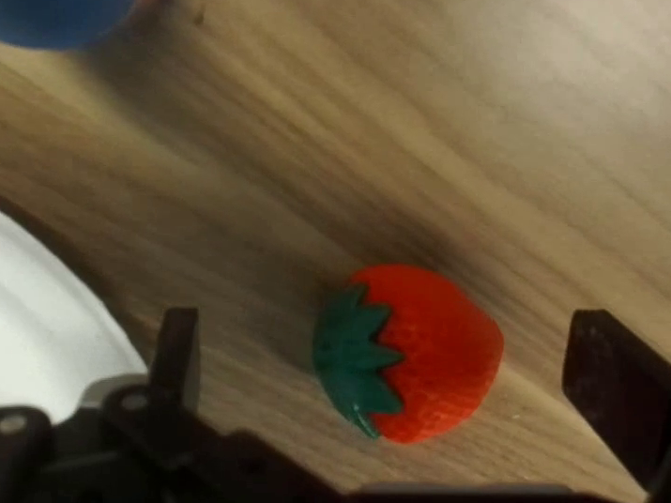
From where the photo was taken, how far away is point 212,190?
18.2 centimetres

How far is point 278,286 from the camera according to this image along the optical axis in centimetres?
19.6

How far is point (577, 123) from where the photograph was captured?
18.9cm

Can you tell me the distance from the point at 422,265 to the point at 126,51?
0.099m

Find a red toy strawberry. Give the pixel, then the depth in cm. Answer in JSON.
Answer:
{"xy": [440, 345], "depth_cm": 16.4}

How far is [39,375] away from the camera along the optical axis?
0.195 meters

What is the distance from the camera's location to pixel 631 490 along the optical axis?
0.788 ft

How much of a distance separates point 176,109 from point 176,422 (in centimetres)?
9.3

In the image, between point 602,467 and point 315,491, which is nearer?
point 315,491

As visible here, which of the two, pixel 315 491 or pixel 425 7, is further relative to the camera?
pixel 425 7

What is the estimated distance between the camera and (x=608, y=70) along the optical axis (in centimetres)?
18.4

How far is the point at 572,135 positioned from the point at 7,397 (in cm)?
17.7

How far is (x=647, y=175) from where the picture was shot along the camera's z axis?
0.197 meters

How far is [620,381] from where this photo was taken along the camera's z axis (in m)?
0.144

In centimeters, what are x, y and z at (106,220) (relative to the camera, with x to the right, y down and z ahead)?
(-6.2, -0.9, 18.1)

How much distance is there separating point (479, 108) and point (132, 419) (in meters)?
0.121

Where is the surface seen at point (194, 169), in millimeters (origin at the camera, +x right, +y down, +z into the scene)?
(-38, -22, 179)
